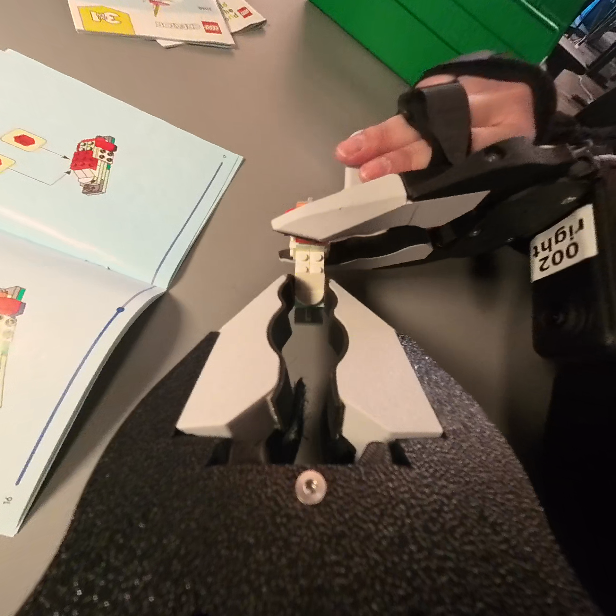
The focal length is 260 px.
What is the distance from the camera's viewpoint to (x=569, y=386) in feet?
0.697

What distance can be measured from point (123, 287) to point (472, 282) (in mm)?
268

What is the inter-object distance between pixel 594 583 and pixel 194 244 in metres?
0.328

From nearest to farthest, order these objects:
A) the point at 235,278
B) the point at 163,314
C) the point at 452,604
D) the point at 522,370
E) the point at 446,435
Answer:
1. the point at 452,604
2. the point at 446,435
3. the point at 163,314
4. the point at 235,278
5. the point at 522,370

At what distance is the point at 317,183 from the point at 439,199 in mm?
133

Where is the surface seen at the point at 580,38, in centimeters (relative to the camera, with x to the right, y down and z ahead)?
(336.0, -332.0, 319.0)

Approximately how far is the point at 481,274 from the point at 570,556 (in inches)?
8.17

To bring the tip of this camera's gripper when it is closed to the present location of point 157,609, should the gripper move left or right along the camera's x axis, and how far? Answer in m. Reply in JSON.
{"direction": "left", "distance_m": 0.022}

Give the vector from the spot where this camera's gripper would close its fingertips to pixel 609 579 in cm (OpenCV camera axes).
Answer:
(17.9, 17.7, 0.1)

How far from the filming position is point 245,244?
0.600ft

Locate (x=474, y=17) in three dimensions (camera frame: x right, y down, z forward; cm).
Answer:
(16.2, -28.3, 25.2)

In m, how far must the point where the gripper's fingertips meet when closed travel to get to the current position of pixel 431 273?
0.130

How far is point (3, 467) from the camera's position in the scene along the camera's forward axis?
0.105 m

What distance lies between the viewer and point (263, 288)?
17.5cm

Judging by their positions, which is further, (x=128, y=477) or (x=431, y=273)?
(x=431, y=273)

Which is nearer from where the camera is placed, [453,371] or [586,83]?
[453,371]

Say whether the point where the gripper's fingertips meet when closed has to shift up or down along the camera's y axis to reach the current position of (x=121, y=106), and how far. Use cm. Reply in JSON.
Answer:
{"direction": "up", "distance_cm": 13.5}

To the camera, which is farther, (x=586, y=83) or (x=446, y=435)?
(x=586, y=83)

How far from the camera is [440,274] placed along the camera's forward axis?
0.228 metres

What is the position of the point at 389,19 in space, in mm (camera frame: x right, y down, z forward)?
(92, -326, 292)

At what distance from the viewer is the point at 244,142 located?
215 millimetres

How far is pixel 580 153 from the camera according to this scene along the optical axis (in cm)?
11.8

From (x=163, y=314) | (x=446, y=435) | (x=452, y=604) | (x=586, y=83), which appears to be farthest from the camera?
(x=586, y=83)

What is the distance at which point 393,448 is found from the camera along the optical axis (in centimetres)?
6.2

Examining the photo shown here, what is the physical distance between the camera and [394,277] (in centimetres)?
21.2

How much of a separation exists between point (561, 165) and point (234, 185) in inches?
7.46

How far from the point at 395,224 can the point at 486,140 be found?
5.9cm
